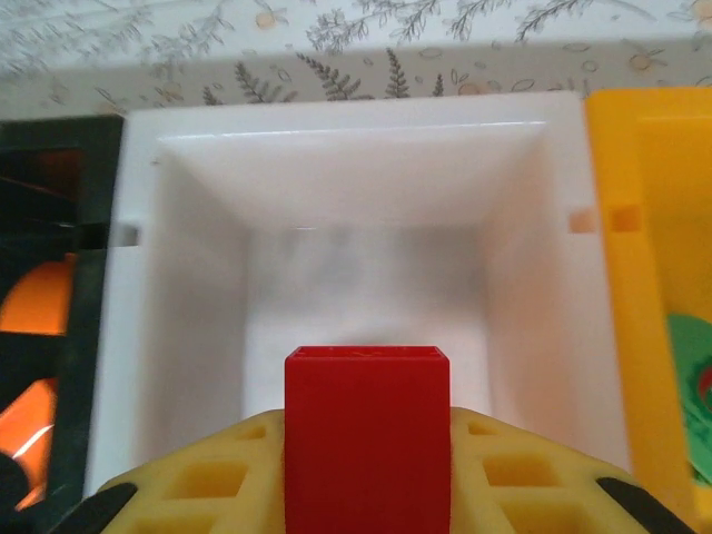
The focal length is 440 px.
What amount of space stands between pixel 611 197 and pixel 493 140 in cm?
3.2

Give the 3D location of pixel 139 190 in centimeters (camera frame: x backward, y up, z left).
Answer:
(-11.1, 1.9, 5.6)

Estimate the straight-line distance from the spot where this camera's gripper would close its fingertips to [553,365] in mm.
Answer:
51

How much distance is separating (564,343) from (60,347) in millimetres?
120

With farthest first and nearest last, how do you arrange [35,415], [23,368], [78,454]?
[23,368] > [35,415] > [78,454]

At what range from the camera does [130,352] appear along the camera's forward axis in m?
0.10

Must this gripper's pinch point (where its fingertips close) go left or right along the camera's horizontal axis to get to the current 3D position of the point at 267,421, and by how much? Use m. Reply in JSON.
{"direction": "left", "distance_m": 0.019}

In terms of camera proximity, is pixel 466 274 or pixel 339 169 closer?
pixel 339 169

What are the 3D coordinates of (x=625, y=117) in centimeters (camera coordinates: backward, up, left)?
(-10.6, 3.7, -6.6)

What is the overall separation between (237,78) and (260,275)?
98 mm

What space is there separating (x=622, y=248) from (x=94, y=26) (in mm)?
257

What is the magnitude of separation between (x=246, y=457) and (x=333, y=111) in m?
0.08

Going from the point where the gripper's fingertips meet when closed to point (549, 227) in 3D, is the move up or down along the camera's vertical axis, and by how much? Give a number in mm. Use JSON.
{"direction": "up", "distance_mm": 45}

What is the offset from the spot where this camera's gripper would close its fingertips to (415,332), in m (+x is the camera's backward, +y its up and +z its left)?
(-0.082, 0.009, -0.021)

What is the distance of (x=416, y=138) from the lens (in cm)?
11.3

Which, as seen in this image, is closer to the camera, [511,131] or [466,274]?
[511,131]

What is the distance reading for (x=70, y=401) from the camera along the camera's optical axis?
0.10 m

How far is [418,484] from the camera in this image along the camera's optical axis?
0.08m

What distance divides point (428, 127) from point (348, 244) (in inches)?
3.15

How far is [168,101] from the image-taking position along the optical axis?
0.21 metres

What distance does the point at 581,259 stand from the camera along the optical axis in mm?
101

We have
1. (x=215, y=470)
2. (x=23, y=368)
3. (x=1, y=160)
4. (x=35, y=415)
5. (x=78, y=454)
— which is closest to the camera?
(x=215, y=470)

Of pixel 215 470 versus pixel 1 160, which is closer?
pixel 215 470

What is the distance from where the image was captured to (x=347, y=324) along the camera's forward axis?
0.585ft

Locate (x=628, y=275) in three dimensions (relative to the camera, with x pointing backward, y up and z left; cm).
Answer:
(-9.9, -0.2, -6.2)

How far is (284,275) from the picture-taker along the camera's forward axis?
18.2 centimetres

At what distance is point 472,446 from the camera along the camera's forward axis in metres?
0.07
